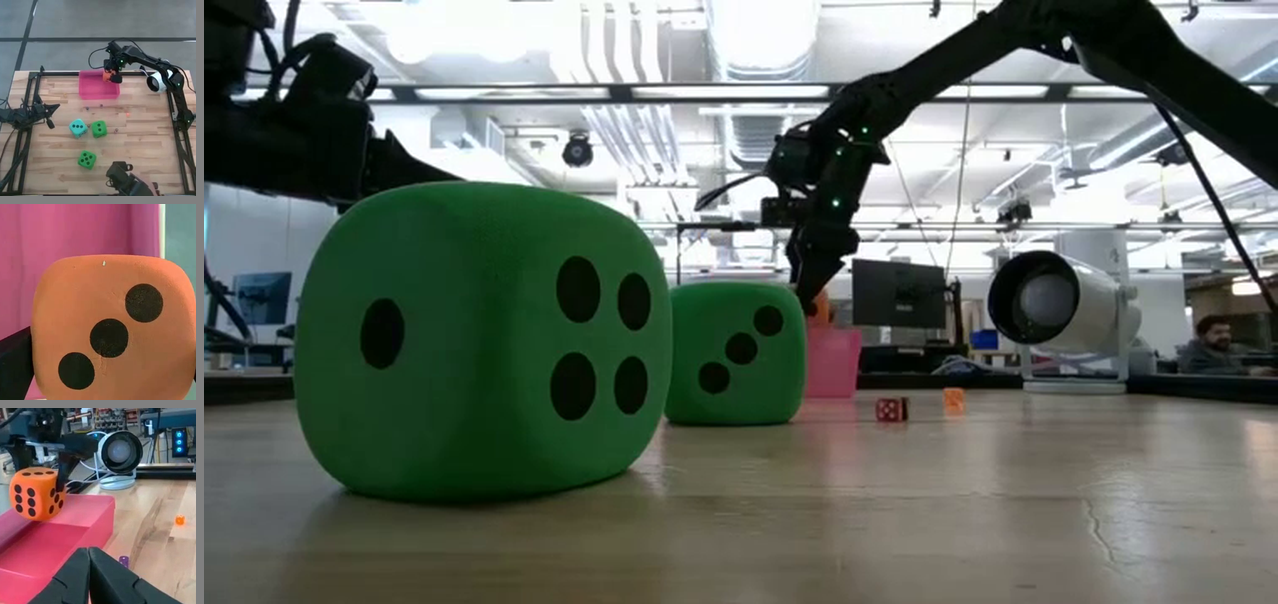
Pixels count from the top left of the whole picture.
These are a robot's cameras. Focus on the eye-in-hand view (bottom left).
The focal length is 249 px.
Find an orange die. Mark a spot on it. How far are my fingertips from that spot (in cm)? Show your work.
Where the fingertips would meet: at (88, 556), depth ≈ 11.0 cm
Orange die: at (36, 493), depth ≈ 39.5 cm
Forward = object depth − fingertip depth = 39.5 − 11.0 = 28.5 cm
Right of the fingertips ≈ -5.5 cm
Down from the fingertips ≈ -4.9 cm
Straight-line distance = √(forward² + right² + down²) = √(28.5² + (-5.5)² + (-4.9)²) = 29.4 cm
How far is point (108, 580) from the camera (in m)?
0.074
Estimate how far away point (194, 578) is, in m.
0.327
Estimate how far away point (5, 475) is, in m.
4.706
